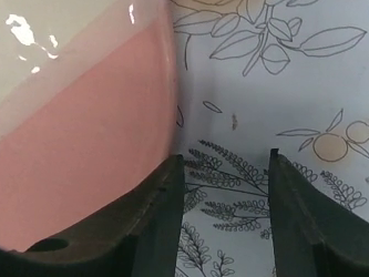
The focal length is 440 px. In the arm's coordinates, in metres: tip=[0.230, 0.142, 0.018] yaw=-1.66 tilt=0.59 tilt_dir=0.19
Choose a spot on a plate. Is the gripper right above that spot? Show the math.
Plate: pixel (8, 5)
Where the gripper would land: (230, 156)
Error right in the image: about -0.077 m
Error up in the image: about 0.052 m
Image right, in the arm's axes = (cos(yaw), sin(yaw)) = (cos(-1.66), sin(-1.66)) = (-0.089, -0.996)
Image up, in the arm's axes = (-sin(yaw), cos(yaw)) = (0.996, -0.089)
Move = error right * image right + error up * image up = -0.077 * (-0.089, -0.996) + 0.052 * (0.996, -0.089) = (0.059, 0.072) m
Goal = tip + move = (0.230, 0.142) + (0.059, 0.072) = (0.289, 0.214) m
Distance to move = sqrt(0.059^2 + 0.072^2) = 0.093 m
Lined up (within 0.02 m)? 0.093 >= 0.02, so no
